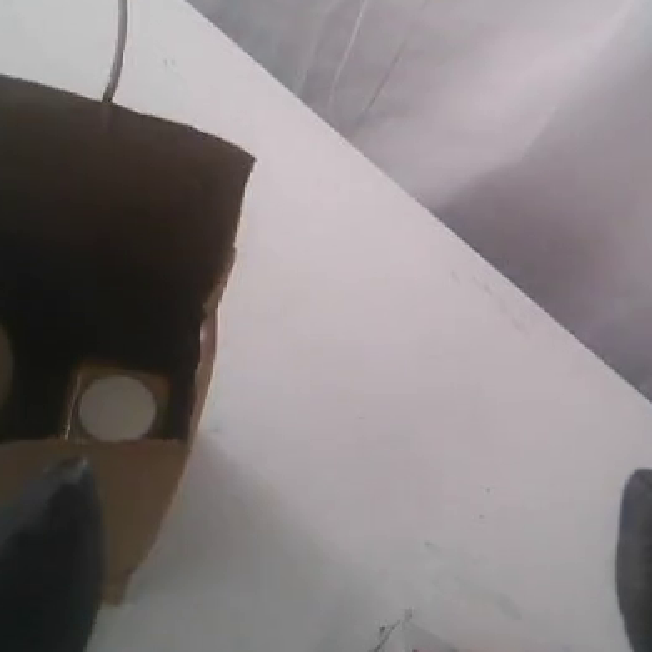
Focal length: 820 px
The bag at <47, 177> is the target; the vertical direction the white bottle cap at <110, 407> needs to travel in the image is up.
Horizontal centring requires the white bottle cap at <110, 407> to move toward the right.
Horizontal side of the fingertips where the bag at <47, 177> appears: left
